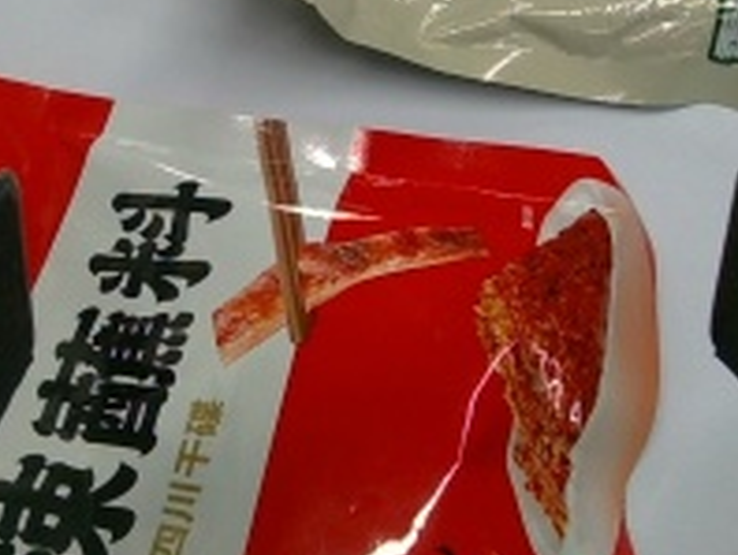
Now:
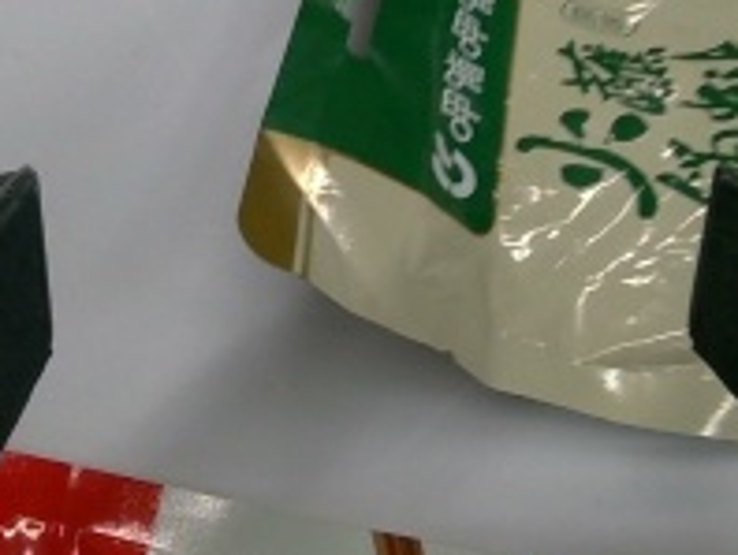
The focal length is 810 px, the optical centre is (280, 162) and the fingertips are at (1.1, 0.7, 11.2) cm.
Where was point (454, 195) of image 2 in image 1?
out of view
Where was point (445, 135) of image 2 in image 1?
out of view
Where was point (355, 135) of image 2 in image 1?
out of view
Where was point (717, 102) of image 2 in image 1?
out of view
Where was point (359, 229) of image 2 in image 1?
out of view
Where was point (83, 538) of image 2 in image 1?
[51, 129]
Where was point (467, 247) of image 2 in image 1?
out of view
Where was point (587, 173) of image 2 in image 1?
out of view
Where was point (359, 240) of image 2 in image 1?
out of view
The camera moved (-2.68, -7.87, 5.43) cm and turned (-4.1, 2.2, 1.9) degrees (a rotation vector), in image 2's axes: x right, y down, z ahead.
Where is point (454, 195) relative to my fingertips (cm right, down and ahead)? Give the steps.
Match in image 1: out of view, so can't triangulate
Estimated depth ~ 15.0 cm
Right of the camera = (x - centre x) * depth / focal length = (454 - 280) * 15.0 / 810 = 3.2 cm
Down from the camera = (y - centre y) * depth / focal length = (195 - 162) * 15.0 / 810 = 0.6 cm
From the fingertips = (right, down, depth) - fingertips = (3.2, 0.6, 15.0) - (1.1, 0.7, 11.2) = (2.1, -0.1, 3.8) cm
Between the fingers? no
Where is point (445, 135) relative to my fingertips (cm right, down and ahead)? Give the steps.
Match in image 1: out of view, so can't triangulate
Estimated depth ~ 15.6 cm
Right of the camera = (x - centre x) * depth / focal length = (445 - 280) * 15.6 / 810 = 3.2 cm
Down from the camera = (y - centre y) * depth / focal length = (135 - 162) * 15.6 / 810 = -0.5 cm
From the fingertips = (right, down, depth) - fingertips = (3.2, -0.5, 15.6) - (1.1, 0.7, 11.2) = (2.1, -1.2, 4.4) cm
Between the fingers? no
